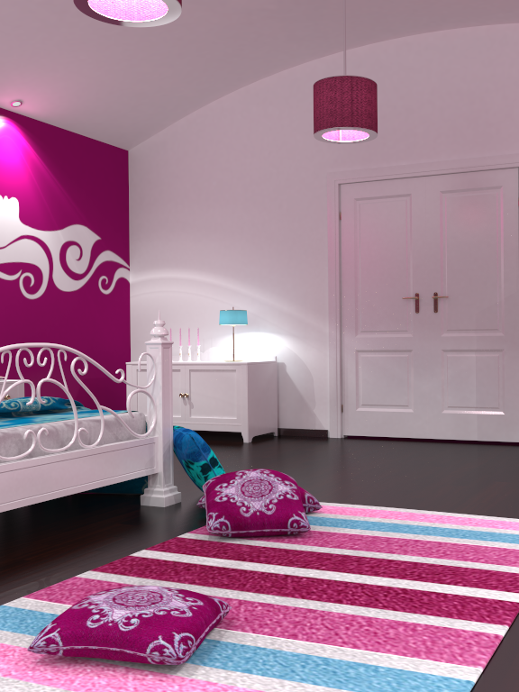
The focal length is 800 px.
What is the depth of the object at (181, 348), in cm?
661.5
